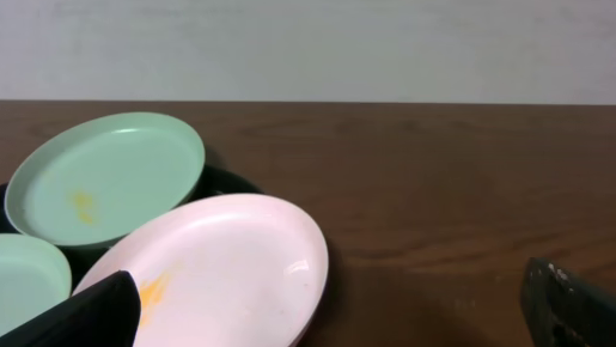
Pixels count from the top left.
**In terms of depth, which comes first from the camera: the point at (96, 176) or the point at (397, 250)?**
point at (397, 250)

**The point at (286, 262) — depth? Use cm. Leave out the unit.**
29.1

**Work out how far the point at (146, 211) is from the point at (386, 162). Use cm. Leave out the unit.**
26.2

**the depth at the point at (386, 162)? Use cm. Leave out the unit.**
45.3

